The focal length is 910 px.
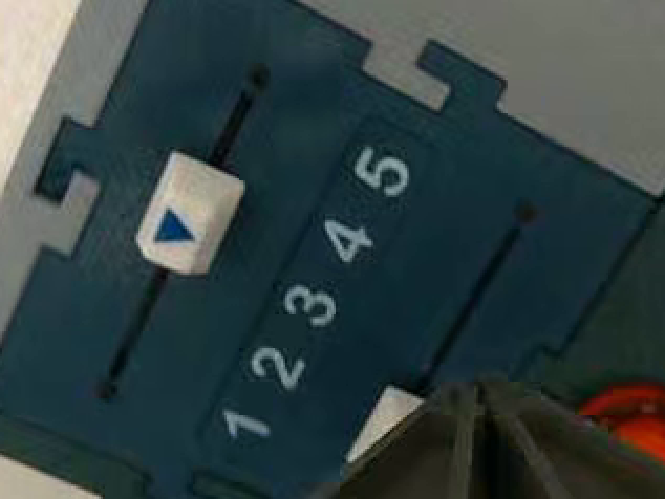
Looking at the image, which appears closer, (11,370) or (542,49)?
(542,49)

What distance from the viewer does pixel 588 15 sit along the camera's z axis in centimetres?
15.9

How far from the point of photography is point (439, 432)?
11.1 cm

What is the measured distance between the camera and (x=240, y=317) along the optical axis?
180mm

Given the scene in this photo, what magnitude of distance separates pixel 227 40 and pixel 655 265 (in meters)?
0.09

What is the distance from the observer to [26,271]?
17.8 cm

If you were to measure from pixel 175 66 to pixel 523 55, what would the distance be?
0.06m

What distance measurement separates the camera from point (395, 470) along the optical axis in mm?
100

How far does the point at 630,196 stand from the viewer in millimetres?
169

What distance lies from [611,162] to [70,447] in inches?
4.82

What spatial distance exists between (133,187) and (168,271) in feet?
0.06

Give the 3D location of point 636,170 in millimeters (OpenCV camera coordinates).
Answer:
(58, -15, 168)

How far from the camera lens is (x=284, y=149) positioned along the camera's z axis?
169 millimetres

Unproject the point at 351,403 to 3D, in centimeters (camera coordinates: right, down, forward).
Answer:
(0.4, 3.1, 18.6)

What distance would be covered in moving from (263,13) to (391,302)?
0.06 metres

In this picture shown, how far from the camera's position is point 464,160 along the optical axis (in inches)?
6.63

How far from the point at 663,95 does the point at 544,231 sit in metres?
0.03

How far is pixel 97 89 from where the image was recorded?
16.6cm

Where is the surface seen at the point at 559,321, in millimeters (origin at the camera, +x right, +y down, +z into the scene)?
(46, 15, 178)

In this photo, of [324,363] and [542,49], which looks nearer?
[542,49]
